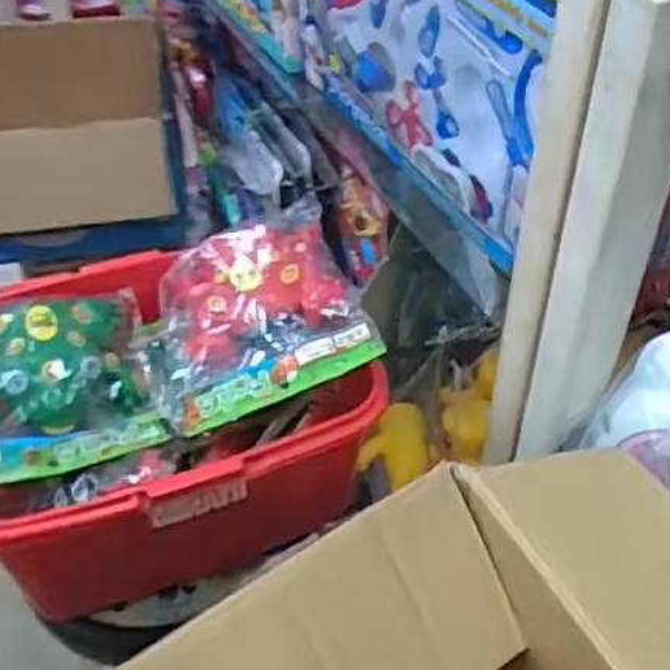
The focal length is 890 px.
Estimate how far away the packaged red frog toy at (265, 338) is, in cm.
85.9
